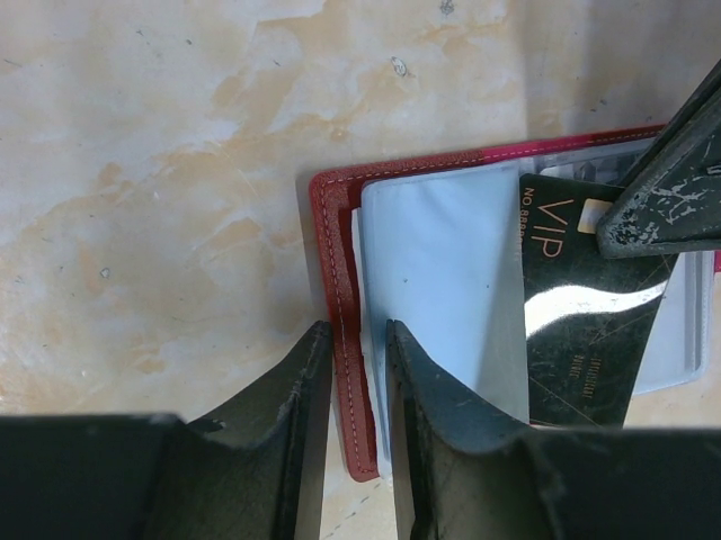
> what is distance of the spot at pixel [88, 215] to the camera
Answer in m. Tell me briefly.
From the lens, the spot at pixel [88, 215] is about 0.126 m away.
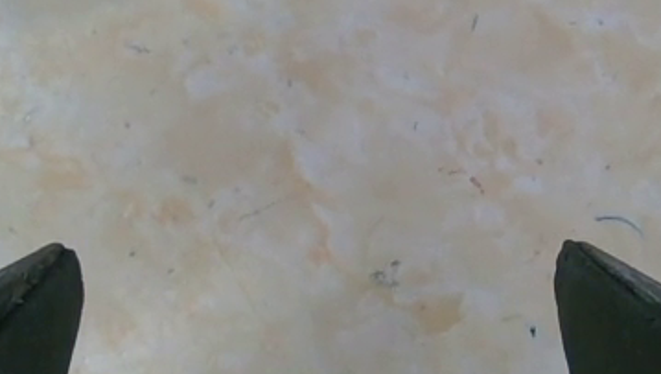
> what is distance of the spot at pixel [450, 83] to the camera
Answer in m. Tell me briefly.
From the lens, the spot at pixel [450, 83] is about 0.337 m away.
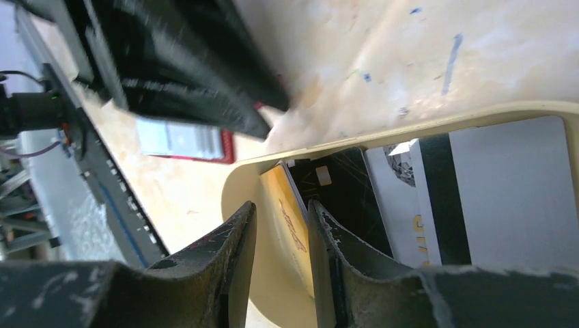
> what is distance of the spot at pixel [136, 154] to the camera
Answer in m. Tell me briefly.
From the lens, the spot at pixel [136, 154] is about 0.363 m away.
